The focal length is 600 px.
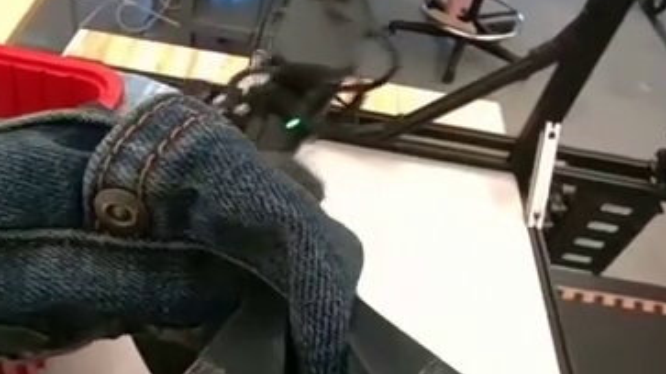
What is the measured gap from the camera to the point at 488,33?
121.11 inches

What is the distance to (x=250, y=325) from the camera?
84 mm

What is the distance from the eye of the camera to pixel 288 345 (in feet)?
0.270

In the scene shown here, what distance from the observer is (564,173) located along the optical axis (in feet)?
3.175

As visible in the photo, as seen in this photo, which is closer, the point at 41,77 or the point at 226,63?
the point at 41,77

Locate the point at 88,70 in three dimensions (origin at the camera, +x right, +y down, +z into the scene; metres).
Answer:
(-0.248, -0.119, 0.579)

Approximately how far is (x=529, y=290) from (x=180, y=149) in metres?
0.760

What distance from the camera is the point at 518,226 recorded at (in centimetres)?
87.7

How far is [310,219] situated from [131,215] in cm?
3.2

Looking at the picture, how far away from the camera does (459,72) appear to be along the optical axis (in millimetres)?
2922

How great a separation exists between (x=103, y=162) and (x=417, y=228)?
756 mm

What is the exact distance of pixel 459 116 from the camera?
1.028 metres

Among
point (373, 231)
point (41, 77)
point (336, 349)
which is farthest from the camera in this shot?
point (373, 231)

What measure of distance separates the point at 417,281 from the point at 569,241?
1.316 ft

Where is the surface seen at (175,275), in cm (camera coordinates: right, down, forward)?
(-2.8, 1.6, 10.3)

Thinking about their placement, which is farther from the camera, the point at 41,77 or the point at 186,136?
the point at 41,77

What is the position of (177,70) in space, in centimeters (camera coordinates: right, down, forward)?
(-26.5, -19.7, 98.5)

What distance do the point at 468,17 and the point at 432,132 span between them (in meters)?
2.184

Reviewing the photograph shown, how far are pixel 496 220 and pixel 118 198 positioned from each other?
82.3cm

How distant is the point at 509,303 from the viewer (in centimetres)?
77.2

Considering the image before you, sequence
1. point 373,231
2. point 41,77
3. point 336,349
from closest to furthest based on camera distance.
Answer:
point 336,349
point 41,77
point 373,231

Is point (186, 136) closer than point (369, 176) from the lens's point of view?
Yes

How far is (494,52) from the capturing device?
294.0 cm
